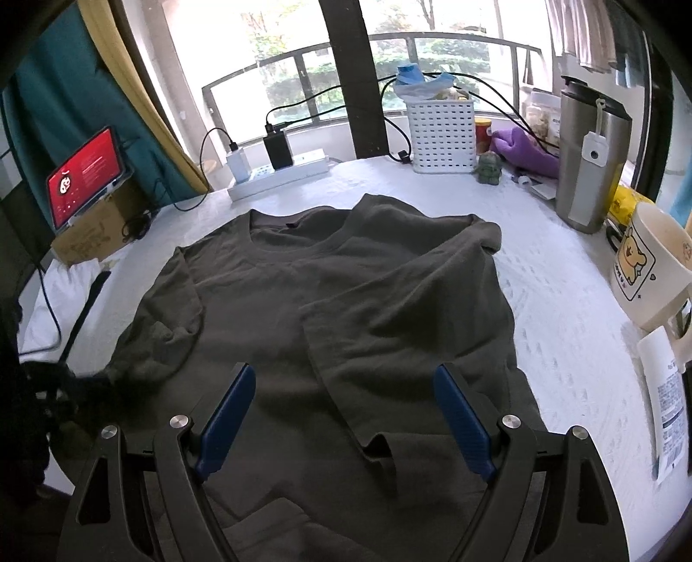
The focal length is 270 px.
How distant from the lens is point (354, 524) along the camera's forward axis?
4.42 inches

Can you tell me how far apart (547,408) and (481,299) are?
92 millimetres

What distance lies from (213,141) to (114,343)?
2032 mm

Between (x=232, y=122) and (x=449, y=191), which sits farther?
(x=232, y=122)

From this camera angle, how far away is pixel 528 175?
0.285m

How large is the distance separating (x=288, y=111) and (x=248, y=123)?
33.8 centimetres

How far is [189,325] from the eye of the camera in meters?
0.243

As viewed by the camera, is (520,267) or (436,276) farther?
(520,267)

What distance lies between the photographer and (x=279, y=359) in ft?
0.651

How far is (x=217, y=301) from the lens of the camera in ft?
0.850

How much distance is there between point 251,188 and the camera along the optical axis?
43.2 cm

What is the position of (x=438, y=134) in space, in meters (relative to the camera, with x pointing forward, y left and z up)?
(0.304, -0.133, 0.225)

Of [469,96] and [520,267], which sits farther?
[469,96]

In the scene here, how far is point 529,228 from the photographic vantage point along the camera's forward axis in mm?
237

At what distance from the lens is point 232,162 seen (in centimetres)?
41.9

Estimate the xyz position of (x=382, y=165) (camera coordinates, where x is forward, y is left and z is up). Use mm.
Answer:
(406, -66, 220)

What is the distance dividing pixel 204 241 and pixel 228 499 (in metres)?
0.334

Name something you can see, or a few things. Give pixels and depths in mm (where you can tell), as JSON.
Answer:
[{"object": "short sleeve", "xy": [172, 303], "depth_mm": 271}, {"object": "tall steel tumbler", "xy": [590, 160]}, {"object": "white power strip", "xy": [280, 177], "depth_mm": 429}, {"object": "cardboard box", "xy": [91, 234]}, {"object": "purple soft toy", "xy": [523, 151], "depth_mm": 264}, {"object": "white basket", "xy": [443, 129], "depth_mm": 296}]
